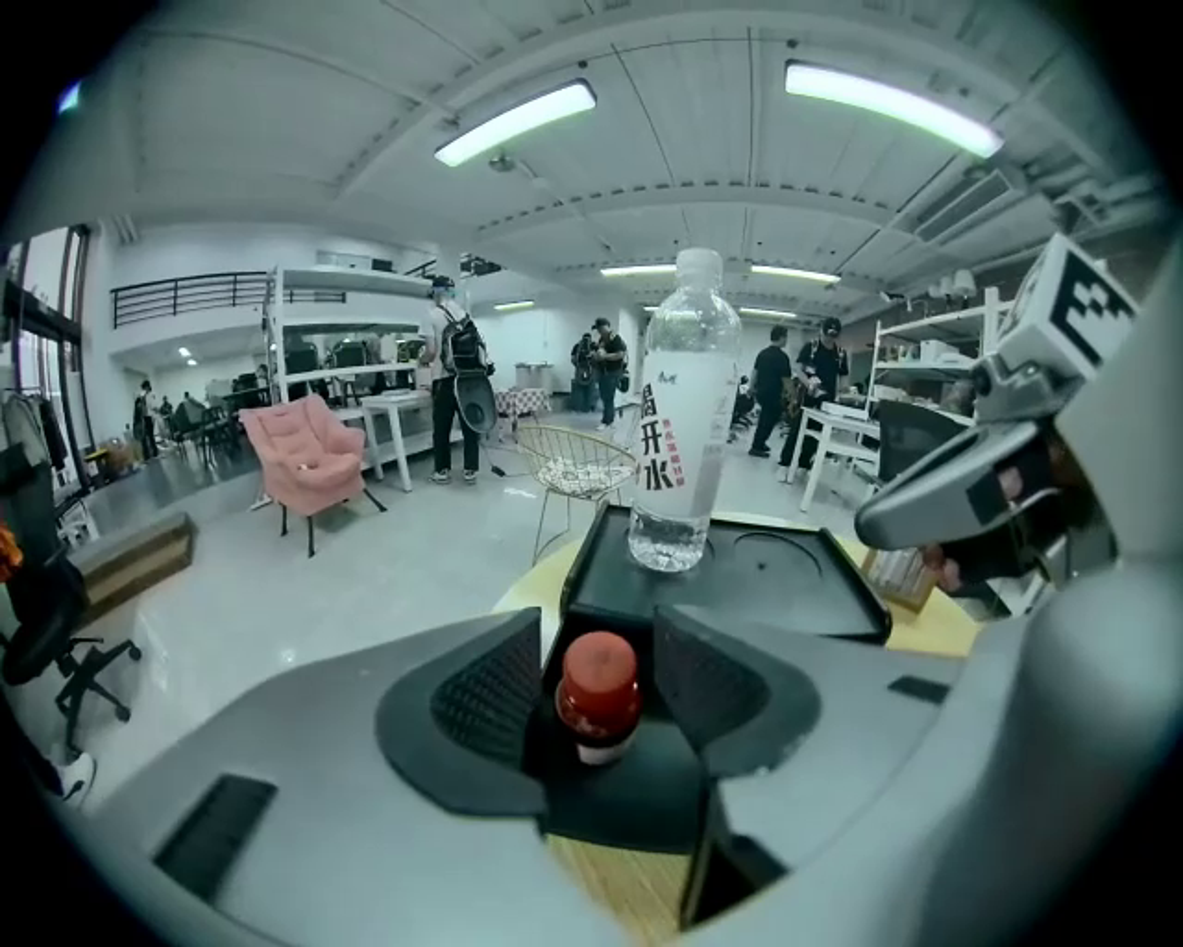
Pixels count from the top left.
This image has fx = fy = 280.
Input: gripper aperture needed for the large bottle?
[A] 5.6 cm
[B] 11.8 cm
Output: A
